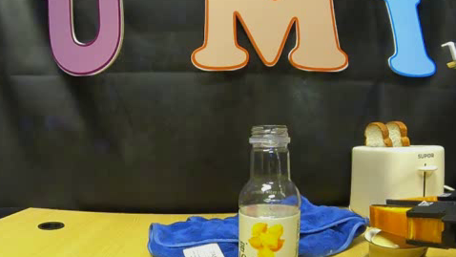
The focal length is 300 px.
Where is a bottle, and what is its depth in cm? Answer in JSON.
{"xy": [269, 199], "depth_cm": 26.6}
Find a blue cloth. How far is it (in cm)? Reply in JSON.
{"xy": [333, 225], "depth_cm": 43.4}
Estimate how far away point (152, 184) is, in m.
0.652
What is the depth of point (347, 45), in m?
0.607
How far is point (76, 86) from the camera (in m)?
0.602
